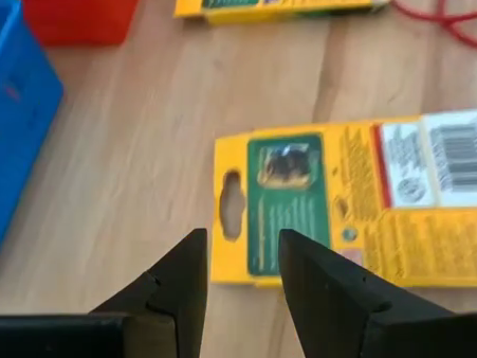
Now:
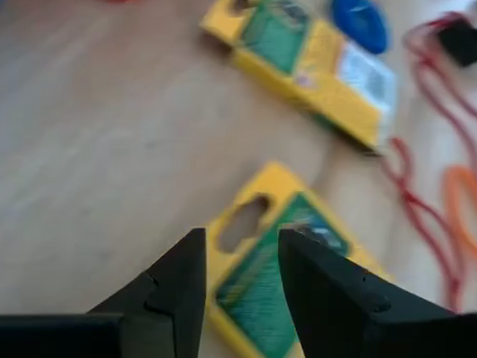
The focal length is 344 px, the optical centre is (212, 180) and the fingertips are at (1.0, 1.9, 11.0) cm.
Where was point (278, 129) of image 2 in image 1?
[272, 49]
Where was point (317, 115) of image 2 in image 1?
[302, 13]
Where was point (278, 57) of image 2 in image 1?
out of view
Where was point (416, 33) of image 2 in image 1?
out of view
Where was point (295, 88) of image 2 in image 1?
[267, 7]
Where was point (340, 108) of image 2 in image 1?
out of view
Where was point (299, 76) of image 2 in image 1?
out of view
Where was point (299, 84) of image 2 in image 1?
[269, 1]
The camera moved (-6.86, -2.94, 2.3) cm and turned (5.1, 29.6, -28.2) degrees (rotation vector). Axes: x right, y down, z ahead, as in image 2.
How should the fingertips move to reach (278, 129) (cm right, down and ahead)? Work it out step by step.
Same point in image 1: (272, 49)
Lens distortion: small
Without the rotation = (272, 49) rotated by (-5.1, -29.6, 28.2) degrees = (145, 82)
Disparity in x = 145 - 278 = -133 px
Pixels from centre = 145 - 212 = -67 px
Depth = (focal length * move right - pixels from centre * move ahead) / disparity = (344 * (-6.86) - (-67) * 2.3) / (-133) = (-2359.84 - (-154.1)) / (-133) = -2205.74 / (-133) = 16.6 cm
Right of the camera = (x - centre x) * depth / focal length = (278 - 212) * 16.6 / 344 = 3.2 cm
Down from the camera = (y - centre y) * depth / focal length = (129 - 180) * 16.6 / 344 = -2.5 cm
From the fingertips = (right, down, depth) - fingertips = (3.2, -2.5, 16.6) - (1.0, 1.9, 11.0) = (2.2, -4.4, 5.6) cm
Between the fingers? no
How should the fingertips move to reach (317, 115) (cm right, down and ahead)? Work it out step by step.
Same point in image 1: (302, 13)
Lens distortion: small
Without the rotation = (302, 13) rotated by (-5.1, -29.6, 28.2) degrees = (184, 71)
Disparity in x = 184 - 317 = -133 px
Pixels from centre = 184 - 212 = -28 px
Depth = (focal length * move right - pixels from centre * move ahead) / disparity = (344 * (-6.86) - (-28) * 2.3) / (-133) = (-2359.84 - (-64.4)) / (-133) = -2295.44 / (-133) = 17.3 cm
Right of the camera = (x - centre x) * depth / focal length = (317 - 212) * 17.3 / 344 = 5.3 cm
Down from the camera = (y - centre y) * depth / focal length = (115 - 180) * 17.3 / 344 = -3.3 cm
From the fingertips = (right, down, depth) - fingertips = (5.3, -3.3, 17.3) - (1.0, 1.9, 11.0) = (4.3, -5.2, 6.3) cm
Between the fingers? no
